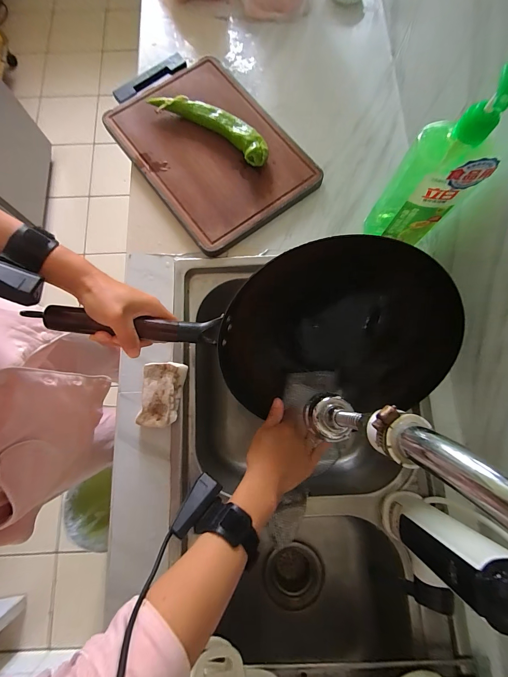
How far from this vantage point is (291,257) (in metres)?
0.338

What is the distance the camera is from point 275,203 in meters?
0.532

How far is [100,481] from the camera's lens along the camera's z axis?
0.975m

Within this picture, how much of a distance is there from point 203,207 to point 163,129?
0.180 meters

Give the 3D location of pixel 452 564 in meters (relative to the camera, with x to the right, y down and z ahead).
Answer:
(0.186, 0.212, 0.281)

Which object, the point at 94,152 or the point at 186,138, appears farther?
the point at 94,152

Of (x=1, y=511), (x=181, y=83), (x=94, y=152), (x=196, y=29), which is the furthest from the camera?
(x=94, y=152)

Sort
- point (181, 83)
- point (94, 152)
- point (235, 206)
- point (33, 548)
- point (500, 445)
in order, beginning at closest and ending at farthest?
point (500, 445), point (235, 206), point (181, 83), point (33, 548), point (94, 152)

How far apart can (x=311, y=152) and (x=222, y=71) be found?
0.815 feet

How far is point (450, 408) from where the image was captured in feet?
1.536

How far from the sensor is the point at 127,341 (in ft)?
1.165

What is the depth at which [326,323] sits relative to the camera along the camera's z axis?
390 millimetres

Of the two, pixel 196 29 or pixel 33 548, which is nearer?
pixel 196 29

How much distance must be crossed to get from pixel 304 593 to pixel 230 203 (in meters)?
0.727

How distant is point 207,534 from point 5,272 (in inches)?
13.43

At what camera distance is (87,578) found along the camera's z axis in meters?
1.082

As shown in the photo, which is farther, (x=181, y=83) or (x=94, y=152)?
(x=94, y=152)

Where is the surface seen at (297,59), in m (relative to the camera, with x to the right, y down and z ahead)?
(0.093, -0.596, 0.642)

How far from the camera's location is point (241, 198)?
53.2 cm

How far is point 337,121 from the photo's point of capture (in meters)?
0.597

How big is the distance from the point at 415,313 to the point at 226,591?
0.355 m

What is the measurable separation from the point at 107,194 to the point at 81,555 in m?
1.555

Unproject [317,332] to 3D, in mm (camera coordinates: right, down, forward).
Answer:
(86, -8, 405)
